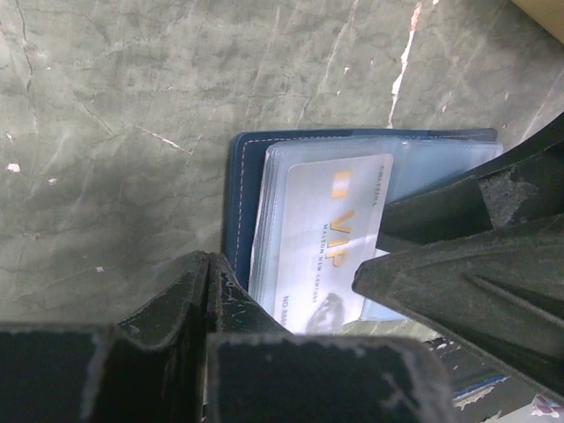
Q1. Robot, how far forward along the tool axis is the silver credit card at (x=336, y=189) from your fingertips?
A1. 1.1 in

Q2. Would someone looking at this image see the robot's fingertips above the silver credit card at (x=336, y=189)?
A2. no

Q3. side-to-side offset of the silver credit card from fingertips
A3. 2.0 in right

